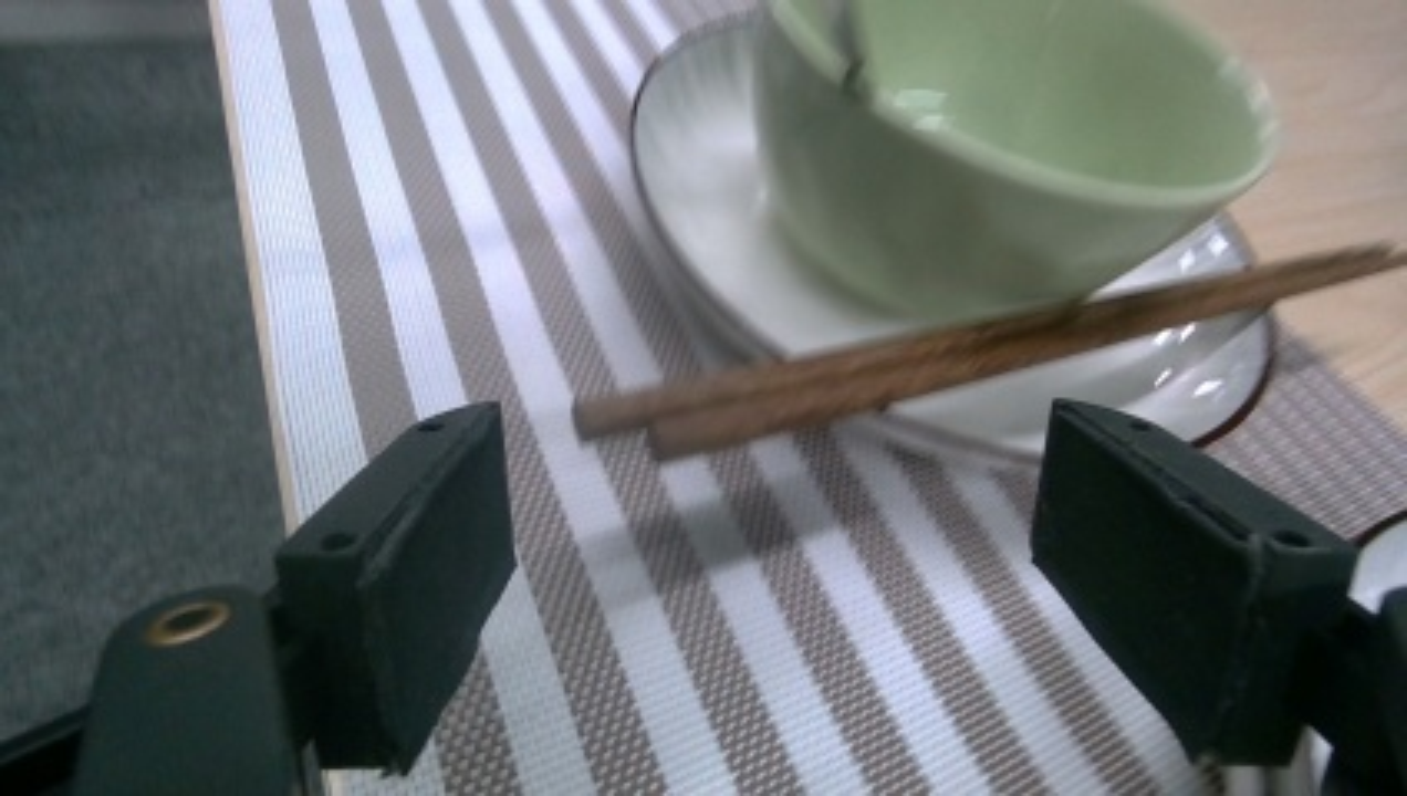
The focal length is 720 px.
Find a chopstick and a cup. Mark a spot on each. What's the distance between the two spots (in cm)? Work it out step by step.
Chopstick: pixel (701, 416), depth ≈ 12.4 cm
Cup: pixel (1043, 131), depth ≈ 21.7 cm
Difference in the image plane ≈ 13.3 cm
Depth difference = 21.7 - 12.4 = 9.3 cm
Distance = √(difference in the image plane² + depth difference²) = √(13.3² + 9.3²) = 16.2 cm
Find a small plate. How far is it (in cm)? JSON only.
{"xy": [1179, 376], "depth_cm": 19.2}
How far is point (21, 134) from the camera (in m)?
1.024
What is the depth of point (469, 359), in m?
0.170
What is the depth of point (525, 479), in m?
0.155
